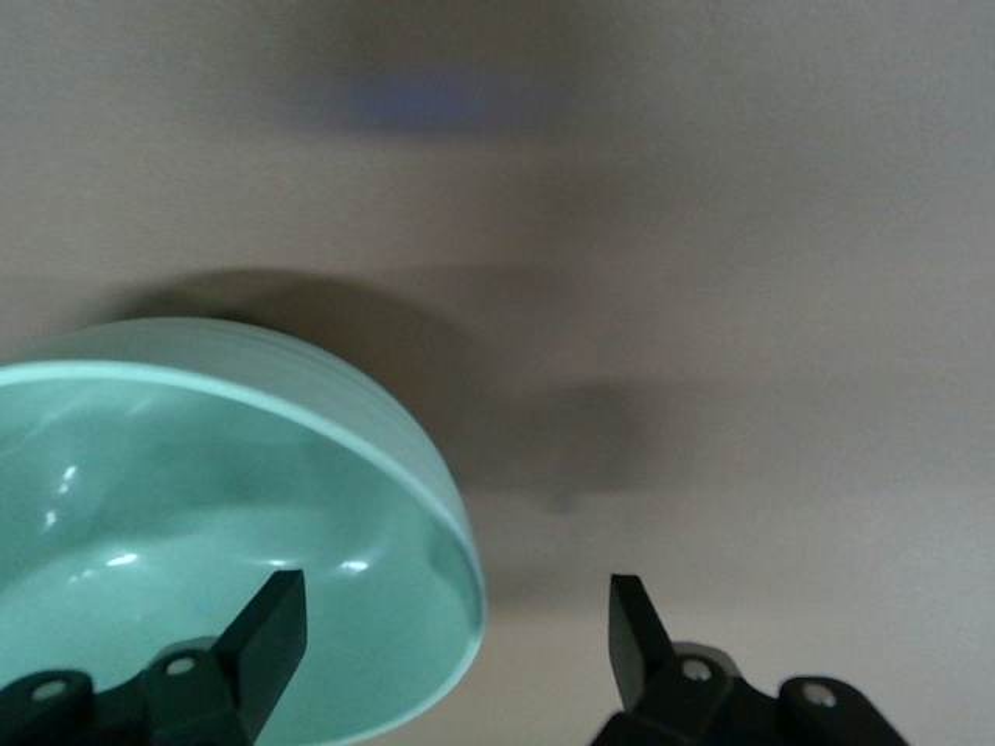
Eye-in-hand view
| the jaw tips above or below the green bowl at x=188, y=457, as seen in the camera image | below |
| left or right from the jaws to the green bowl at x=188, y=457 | left |
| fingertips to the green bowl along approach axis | 1.0 centimetres |
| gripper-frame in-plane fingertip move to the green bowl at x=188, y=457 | 7.7 centimetres left, 3.6 centimetres up |
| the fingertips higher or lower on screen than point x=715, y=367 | lower |
